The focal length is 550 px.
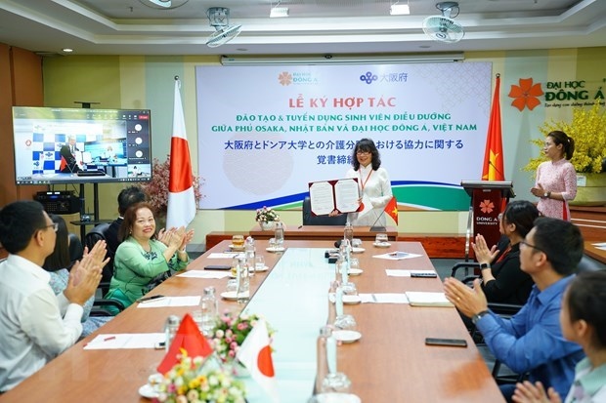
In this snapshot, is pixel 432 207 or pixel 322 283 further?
pixel 432 207

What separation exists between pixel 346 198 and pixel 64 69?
4.66 meters

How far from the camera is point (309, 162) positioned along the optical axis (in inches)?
291

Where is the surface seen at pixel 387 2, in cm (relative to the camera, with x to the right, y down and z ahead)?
(90, -213, 589)

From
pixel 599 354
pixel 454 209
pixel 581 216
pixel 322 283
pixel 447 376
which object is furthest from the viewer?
pixel 454 209

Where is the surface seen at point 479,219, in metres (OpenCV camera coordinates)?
(1.89, 0.19, 5.92)

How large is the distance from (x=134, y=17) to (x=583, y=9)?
15.9ft

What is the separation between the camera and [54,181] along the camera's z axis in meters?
6.16

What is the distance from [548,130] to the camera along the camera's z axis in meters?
6.93

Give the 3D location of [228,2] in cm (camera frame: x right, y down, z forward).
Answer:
(-79, -211, 584)

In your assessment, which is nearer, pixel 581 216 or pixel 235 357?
pixel 235 357

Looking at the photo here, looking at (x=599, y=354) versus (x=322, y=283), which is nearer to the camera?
(x=599, y=354)

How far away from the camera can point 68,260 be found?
114 inches

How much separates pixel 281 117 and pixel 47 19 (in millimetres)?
2978

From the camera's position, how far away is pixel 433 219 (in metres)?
7.30

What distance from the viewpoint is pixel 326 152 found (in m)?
7.36

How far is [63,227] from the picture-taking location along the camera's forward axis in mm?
2783

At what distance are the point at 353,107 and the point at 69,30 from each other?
3.49 meters

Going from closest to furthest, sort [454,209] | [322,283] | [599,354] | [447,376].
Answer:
[599,354] → [447,376] → [322,283] → [454,209]

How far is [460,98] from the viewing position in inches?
279

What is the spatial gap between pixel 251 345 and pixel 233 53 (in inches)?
242

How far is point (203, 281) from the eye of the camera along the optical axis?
124 inches

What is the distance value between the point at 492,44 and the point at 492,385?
5778mm
